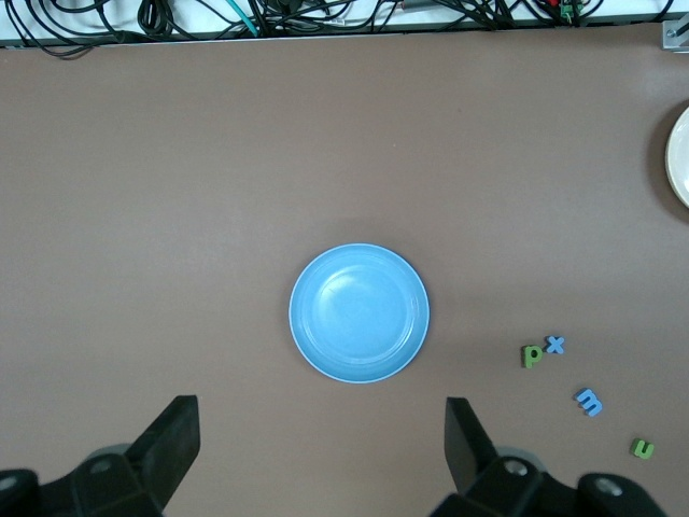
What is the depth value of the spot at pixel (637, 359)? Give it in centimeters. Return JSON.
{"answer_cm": 61.4}
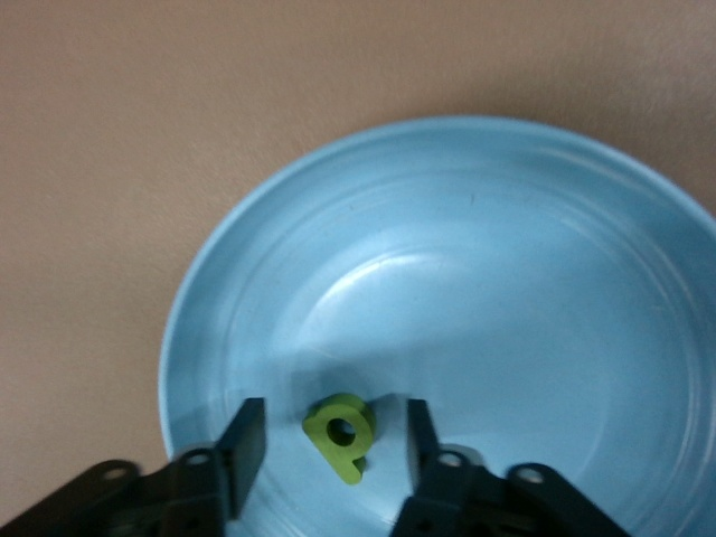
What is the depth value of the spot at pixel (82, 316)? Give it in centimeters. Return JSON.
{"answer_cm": 18.1}
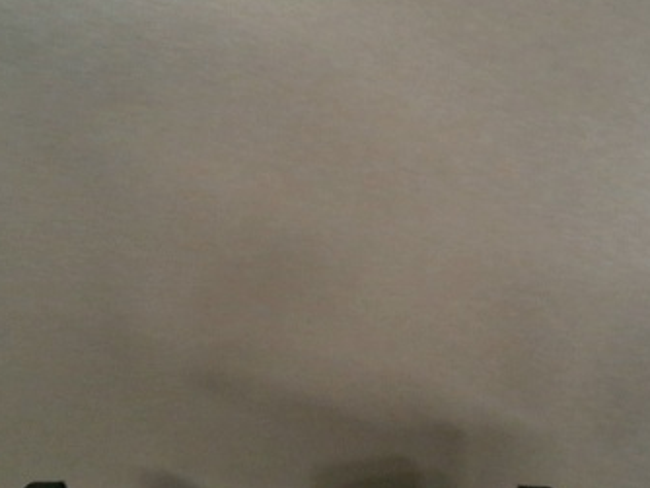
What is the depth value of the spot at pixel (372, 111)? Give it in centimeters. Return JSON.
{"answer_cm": 15.5}
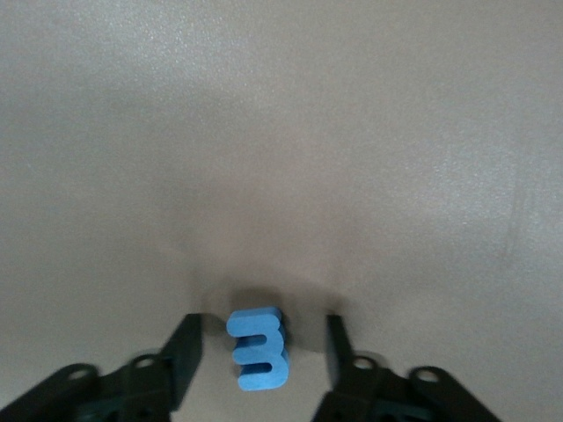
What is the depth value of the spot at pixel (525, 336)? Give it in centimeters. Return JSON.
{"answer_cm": 15.1}
